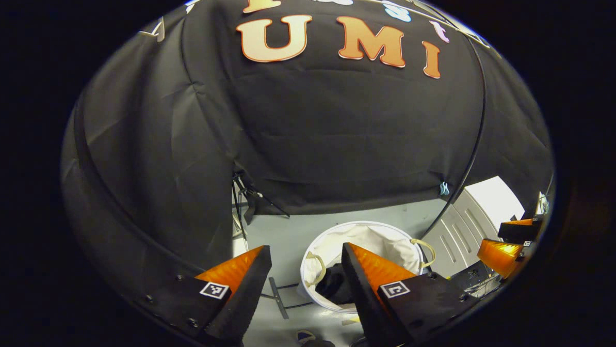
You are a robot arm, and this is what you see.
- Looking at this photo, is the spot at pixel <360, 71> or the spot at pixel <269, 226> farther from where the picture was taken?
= spot at pixel <269, 226>
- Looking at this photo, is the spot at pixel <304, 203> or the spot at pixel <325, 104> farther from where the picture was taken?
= spot at pixel <304, 203>
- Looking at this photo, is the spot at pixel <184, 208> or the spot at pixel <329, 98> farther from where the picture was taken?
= spot at pixel <329, 98>
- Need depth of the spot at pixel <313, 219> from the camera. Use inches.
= 43.2
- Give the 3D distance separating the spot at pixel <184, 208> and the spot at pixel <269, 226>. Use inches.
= 25.0
